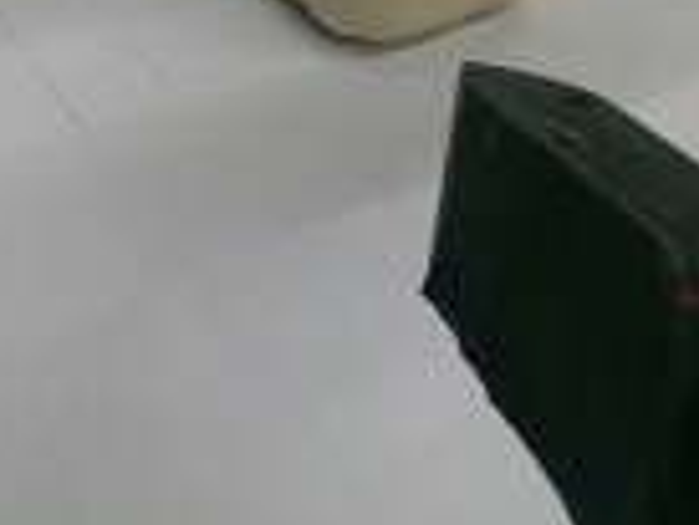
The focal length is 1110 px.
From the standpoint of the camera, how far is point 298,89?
1.036 ft

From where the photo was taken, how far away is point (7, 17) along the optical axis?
0.309 metres

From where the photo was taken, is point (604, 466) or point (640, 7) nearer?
point (604, 466)

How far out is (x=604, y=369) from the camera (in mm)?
95

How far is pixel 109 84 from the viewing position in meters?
0.300

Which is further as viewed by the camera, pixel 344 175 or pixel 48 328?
pixel 344 175

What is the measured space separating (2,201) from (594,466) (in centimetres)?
19.8

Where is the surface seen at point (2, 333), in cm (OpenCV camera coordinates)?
(-7.7, 1.6, 23.9)

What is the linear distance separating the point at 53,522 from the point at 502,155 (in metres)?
0.142

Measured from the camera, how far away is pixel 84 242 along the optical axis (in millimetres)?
262

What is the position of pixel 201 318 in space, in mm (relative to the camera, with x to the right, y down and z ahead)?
(-34, 13, 255)

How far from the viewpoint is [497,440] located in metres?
0.254

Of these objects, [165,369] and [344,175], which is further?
[344,175]

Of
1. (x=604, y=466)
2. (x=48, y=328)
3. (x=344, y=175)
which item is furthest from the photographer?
(x=344, y=175)

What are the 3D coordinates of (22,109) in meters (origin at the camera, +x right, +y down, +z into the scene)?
(-0.087, -0.041, 0.286)

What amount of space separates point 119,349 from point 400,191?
0.091 meters

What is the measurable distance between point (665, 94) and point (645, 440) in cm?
27.4

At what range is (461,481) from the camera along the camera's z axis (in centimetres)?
24.5

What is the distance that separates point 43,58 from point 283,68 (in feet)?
0.225

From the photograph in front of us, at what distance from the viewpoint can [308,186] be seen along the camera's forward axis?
291 millimetres

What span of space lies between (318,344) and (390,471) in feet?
0.111

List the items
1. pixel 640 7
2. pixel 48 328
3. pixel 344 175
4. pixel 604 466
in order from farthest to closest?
pixel 640 7 > pixel 344 175 > pixel 48 328 > pixel 604 466

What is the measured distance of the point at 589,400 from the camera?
98mm
